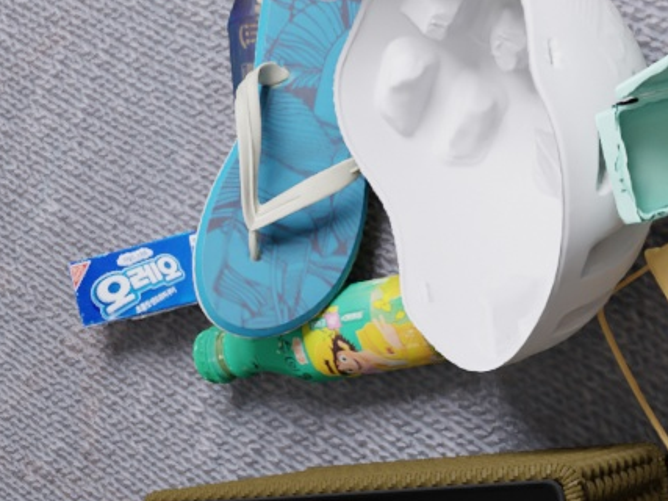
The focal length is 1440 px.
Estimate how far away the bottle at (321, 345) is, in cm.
106.7
